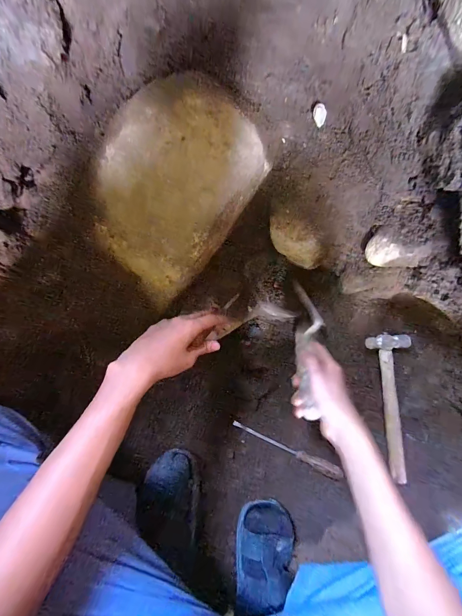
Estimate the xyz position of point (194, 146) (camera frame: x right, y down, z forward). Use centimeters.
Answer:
(-4.6, -20.4, 36.1)

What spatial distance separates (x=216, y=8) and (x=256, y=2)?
0.053m

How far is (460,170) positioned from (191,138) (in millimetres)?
322

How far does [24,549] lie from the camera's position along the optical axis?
236mm

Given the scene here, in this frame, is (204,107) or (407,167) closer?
(204,107)

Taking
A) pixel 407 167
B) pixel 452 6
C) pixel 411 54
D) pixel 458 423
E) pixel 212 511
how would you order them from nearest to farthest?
pixel 452 6
pixel 411 54
pixel 407 167
pixel 458 423
pixel 212 511

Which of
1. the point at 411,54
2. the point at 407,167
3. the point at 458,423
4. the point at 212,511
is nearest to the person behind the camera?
the point at 411,54

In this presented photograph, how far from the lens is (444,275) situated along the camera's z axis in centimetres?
41.6

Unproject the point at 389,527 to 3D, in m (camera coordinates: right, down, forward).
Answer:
(0.170, 0.235, 0.305)

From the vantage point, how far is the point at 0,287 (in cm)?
44.5

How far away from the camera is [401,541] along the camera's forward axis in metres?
0.295

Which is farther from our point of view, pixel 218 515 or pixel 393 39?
pixel 218 515

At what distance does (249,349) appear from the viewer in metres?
0.632

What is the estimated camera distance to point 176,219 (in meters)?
0.417

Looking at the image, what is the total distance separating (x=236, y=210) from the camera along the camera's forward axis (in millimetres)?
458

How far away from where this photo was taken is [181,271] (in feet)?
1.527

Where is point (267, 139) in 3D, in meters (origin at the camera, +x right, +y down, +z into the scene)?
(0.060, -0.275, 0.464)

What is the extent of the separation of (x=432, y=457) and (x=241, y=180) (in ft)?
1.863

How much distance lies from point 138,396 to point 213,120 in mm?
342

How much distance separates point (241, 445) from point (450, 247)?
0.501 meters

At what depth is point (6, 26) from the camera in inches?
11.79

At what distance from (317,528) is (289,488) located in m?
0.082

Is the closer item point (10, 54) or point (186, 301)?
point (10, 54)
